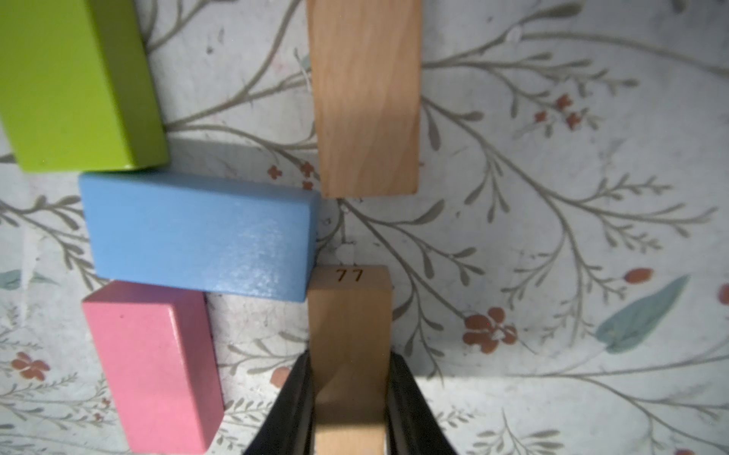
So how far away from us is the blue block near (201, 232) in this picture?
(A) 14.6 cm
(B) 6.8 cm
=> B
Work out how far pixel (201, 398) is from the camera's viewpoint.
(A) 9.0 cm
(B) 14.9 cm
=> A
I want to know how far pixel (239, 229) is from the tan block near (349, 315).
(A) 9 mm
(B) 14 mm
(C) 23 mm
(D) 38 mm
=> D
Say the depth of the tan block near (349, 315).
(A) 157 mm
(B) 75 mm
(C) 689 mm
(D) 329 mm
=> B
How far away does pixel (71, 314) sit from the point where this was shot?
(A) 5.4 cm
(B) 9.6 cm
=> B
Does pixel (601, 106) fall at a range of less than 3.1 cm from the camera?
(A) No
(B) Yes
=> A
